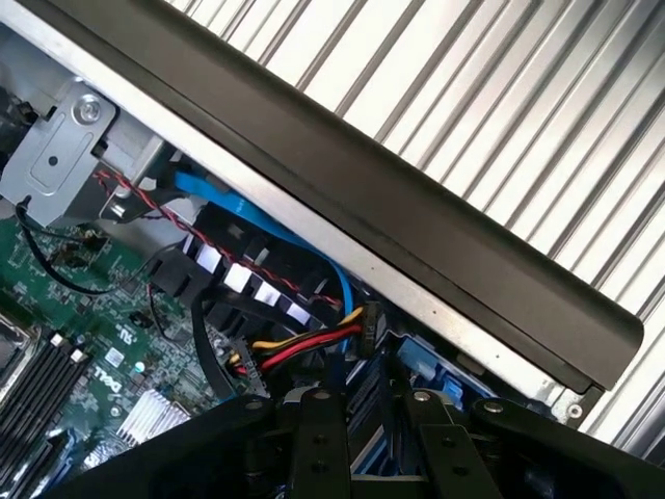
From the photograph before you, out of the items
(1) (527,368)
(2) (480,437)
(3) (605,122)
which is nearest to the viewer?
(2) (480,437)

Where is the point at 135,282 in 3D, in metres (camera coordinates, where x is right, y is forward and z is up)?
(-0.158, 0.327, -0.023)

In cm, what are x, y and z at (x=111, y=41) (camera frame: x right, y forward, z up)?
(-9.3, 17.0, 9.0)

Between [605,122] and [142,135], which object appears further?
[605,122]

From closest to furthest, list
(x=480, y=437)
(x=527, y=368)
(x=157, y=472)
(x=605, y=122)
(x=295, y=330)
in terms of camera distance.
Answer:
(x=157, y=472)
(x=480, y=437)
(x=527, y=368)
(x=295, y=330)
(x=605, y=122)

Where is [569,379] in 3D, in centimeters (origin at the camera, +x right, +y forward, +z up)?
(8.7, 14.9, -4.6)

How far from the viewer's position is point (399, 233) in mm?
155

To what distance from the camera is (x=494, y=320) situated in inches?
5.98

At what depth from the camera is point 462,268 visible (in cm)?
15.2

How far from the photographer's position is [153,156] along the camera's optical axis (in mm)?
175

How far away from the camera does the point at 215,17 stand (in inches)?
13.77

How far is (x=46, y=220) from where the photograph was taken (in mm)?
245

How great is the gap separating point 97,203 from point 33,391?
0.183 m

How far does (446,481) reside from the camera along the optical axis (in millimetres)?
71

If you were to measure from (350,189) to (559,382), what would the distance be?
0.105m

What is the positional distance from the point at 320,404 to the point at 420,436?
0.085 feet

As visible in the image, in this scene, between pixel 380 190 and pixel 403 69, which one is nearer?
pixel 380 190

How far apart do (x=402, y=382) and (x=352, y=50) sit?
29.5 cm

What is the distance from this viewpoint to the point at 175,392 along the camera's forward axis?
1.055 feet

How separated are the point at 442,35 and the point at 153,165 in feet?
0.857

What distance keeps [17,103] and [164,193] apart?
0.122m

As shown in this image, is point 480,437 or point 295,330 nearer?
point 480,437

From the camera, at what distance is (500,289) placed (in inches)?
5.94
